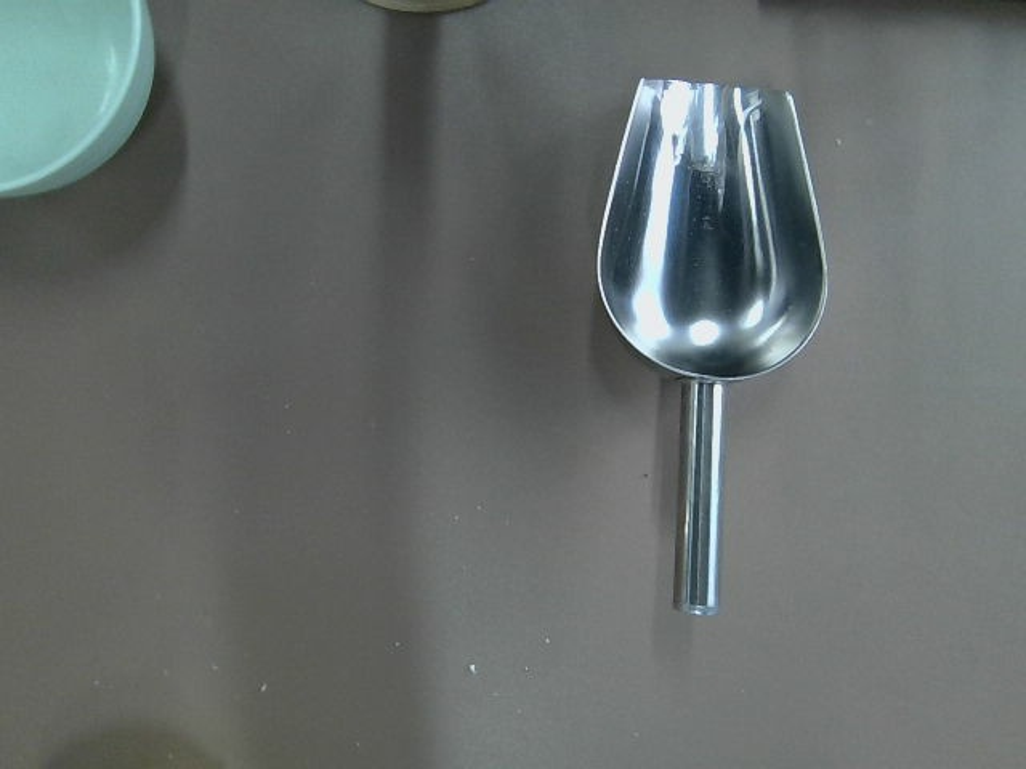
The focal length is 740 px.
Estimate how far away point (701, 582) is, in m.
0.293
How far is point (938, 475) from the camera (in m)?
0.350
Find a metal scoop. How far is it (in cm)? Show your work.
Location: (712, 281)
Edge pixels: (711, 84), (711, 612)
Size in the image = 612 - 84 = 528 px
Physical size ~ 23.2 cm
Distance = focal length * physical size / size in the image = 740 * 23.2 / 528 = 32.5 cm
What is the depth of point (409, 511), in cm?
34.5
